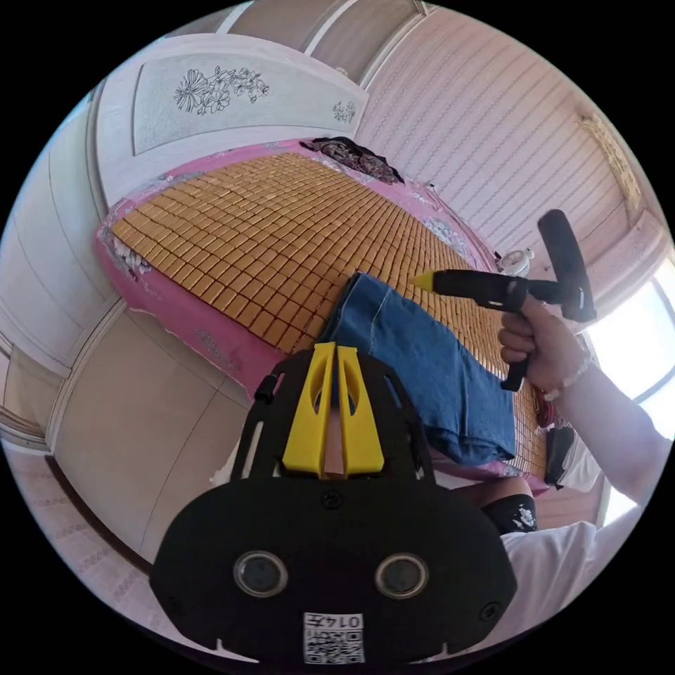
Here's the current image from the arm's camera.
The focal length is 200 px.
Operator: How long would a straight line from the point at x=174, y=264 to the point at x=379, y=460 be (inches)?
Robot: 14.7 in.
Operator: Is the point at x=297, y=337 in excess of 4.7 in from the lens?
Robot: Yes.
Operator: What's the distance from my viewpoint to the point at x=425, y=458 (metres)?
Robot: 0.061 m.
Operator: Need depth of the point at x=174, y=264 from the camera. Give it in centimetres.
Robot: 23.8 cm.
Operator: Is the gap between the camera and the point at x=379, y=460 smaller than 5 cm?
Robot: No.
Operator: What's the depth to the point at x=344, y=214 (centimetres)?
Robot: 47.5 cm.
